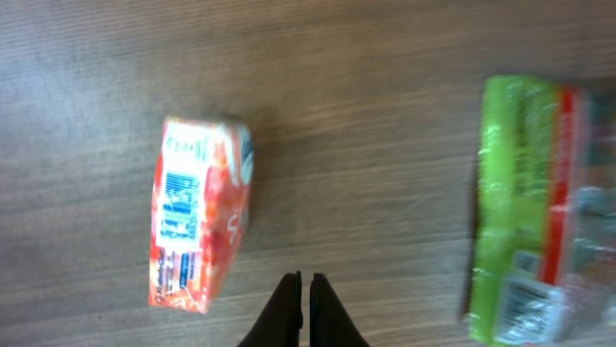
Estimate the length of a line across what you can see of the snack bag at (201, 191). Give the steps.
Physical size ≈ 7.1 cm
Opposite edges: (189, 310), (208, 122)
Apparent size = √((208 − 189)² + (310 − 122)²) = 189 px
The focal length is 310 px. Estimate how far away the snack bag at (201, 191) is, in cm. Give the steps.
Depth = focal length × physical size / apparent size = 310 × 7.1 / 189 = 11.6 cm
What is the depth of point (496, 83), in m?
0.154
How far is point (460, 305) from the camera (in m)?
0.178
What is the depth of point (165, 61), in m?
0.153
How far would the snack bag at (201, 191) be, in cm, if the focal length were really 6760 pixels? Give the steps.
Depth = focal length × physical size / apparent size = 6760 × 7.1 / 189 = 253.9 cm
